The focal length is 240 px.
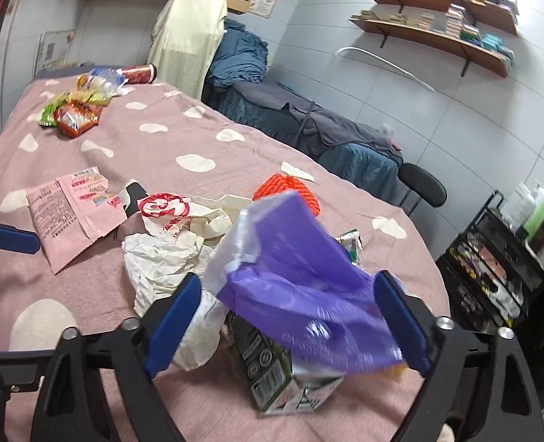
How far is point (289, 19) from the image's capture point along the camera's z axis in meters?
2.245

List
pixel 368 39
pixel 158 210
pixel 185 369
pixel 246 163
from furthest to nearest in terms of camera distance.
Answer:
pixel 368 39 → pixel 246 163 → pixel 158 210 → pixel 185 369

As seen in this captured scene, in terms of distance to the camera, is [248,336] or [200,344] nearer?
[200,344]

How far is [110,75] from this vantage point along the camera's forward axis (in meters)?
0.566

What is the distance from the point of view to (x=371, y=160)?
0.991 m

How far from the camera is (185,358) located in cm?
12.4

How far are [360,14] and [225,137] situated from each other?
5.324 feet

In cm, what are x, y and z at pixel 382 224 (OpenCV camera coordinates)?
(18.1, 0.7, 36.7)

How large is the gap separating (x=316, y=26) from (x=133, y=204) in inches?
103.64

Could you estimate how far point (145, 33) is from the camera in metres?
1.344

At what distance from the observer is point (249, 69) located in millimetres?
1716

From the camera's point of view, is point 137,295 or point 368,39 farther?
point 368,39

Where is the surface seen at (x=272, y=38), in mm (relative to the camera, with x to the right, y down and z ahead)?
(-32, -2252, 2364)

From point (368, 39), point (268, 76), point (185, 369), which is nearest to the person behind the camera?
point (185, 369)

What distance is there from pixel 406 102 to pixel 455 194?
654 mm

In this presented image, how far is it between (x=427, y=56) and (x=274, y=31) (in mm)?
2088

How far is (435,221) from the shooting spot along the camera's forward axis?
3.622ft

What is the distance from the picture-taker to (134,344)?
0.064 meters

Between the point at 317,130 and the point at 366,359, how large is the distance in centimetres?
91.8

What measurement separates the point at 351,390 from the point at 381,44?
6.404ft

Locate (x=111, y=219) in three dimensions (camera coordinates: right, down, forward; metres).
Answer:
(-0.146, 0.000, 0.183)

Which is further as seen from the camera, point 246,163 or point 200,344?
point 246,163

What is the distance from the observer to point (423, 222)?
3.821 ft
